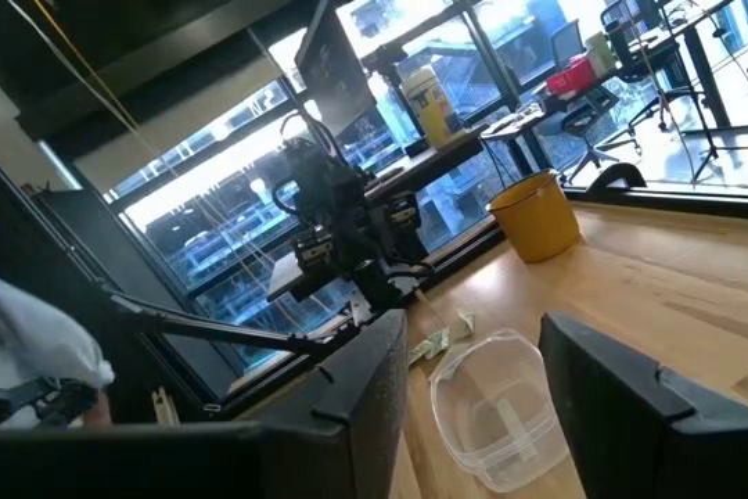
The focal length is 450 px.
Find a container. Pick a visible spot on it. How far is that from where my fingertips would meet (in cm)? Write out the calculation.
Where the fingertips would meet: at (478, 328), depth ~ 10.9 cm
Container: at (531, 209), depth ~ 60.3 cm
Ahead = object depth - fingertip depth = 60.3 - 10.9 = 49.4 cm
Right of the fingertips ~ 11.8 cm
Down from the fingertips ~ -7.4 cm
Straight-line distance = sqrt(ahead**2 + right**2 + down**2) = sqrt(49.4**2 + 11.8**2 + (-7.4)**2) = 51.3 cm
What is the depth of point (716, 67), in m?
3.129
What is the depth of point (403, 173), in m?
1.218
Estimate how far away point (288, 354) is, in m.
0.826
